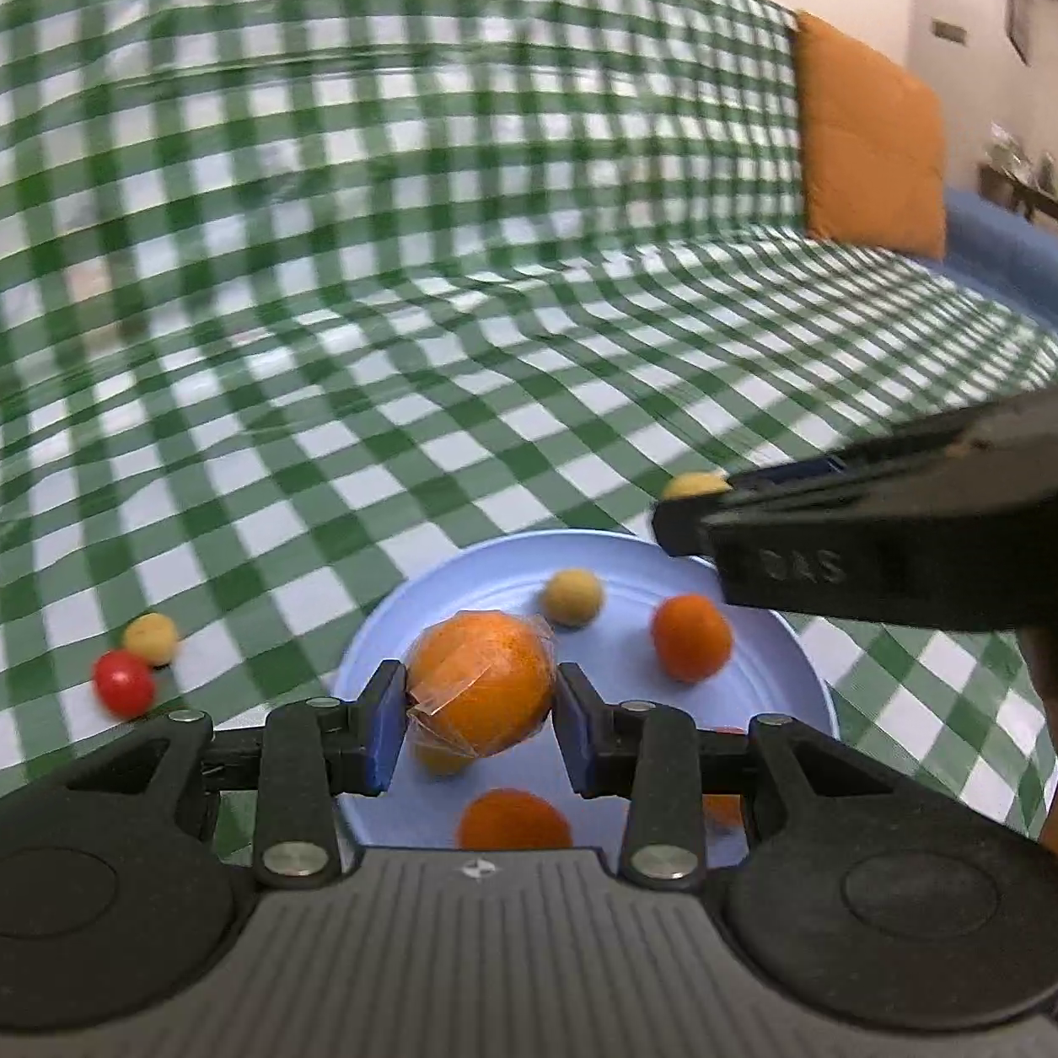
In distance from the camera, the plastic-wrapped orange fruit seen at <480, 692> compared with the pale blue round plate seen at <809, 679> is closer.
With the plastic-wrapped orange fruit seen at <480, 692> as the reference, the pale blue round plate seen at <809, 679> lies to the right in the picture.
